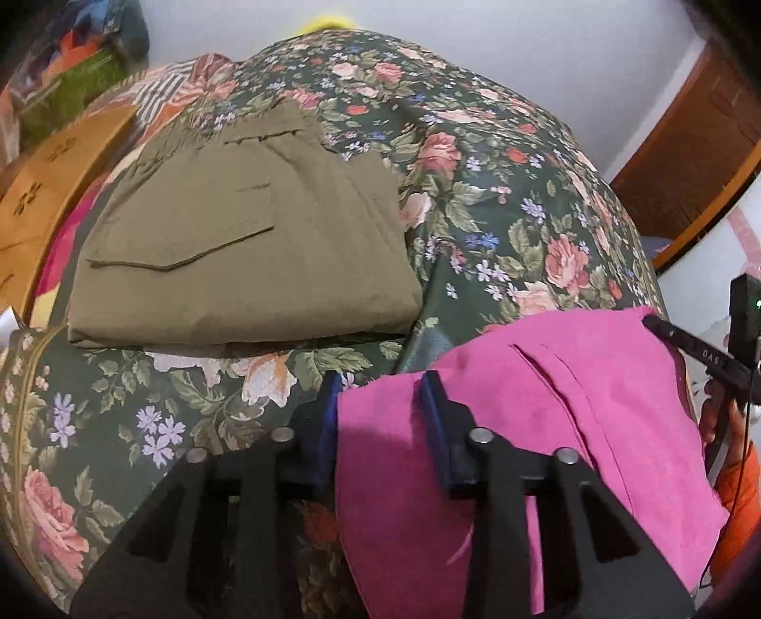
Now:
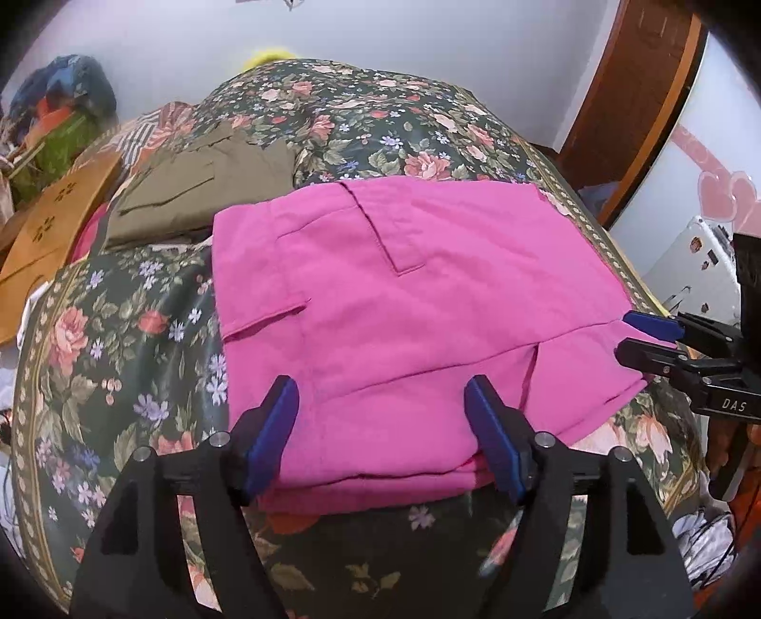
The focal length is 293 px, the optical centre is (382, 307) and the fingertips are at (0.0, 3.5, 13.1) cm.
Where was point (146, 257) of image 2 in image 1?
[146, 389]
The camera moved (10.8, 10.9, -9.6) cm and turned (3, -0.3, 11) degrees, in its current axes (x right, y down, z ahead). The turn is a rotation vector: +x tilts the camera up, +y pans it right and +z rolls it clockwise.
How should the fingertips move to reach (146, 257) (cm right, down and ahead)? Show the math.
Same point in image 1: (146, 389)
Lens distortion: too large to triangulate
Depth ≈ 19.4 cm
Right of the camera ≈ -20.9 cm
Down from the camera ≈ -4.4 cm
Offset = (right, down, depth) - fingertips = (-20.9, -4.4, 19.4) - (0.0, 3.5, 13.1) = (-20.9, -7.9, 6.3) cm
Is that point where the fingertips would close? no
